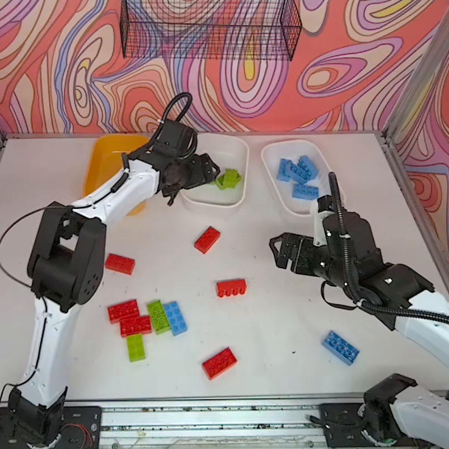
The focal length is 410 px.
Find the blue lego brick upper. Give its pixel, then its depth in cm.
(286, 170), 111.4 cm
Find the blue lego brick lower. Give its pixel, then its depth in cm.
(302, 173), 111.6 cm
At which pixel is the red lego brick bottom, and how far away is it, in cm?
(222, 362), 81.1 cm
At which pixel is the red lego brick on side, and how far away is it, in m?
(224, 288), 0.900 m
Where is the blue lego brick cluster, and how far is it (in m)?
(174, 312), 0.875 m
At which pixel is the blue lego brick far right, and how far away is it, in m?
(340, 348), 0.825 m
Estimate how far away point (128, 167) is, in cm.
70.0
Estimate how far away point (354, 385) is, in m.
0.803
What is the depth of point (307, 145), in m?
1.145
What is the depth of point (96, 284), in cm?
60.4
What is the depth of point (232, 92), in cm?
118.5
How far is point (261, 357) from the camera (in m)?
0.830
